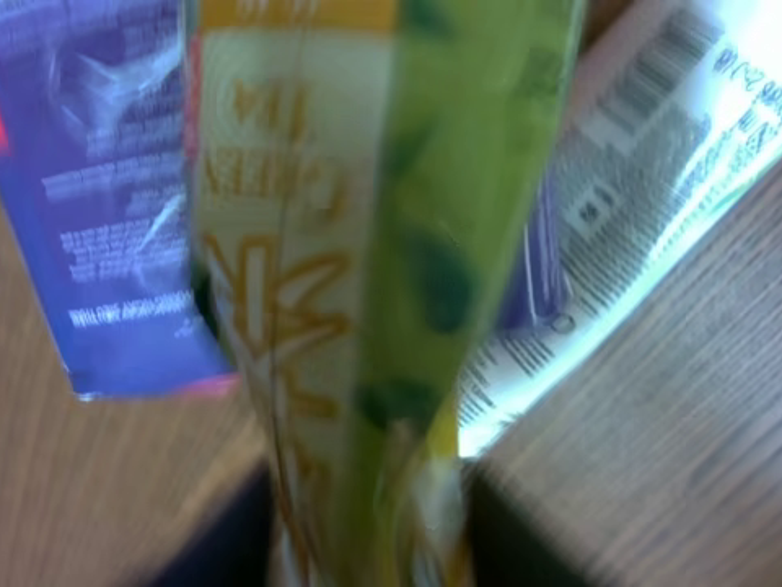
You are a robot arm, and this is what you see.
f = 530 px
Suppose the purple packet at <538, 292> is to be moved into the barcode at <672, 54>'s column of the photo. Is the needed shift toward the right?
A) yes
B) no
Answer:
A
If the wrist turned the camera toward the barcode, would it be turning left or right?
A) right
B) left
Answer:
A
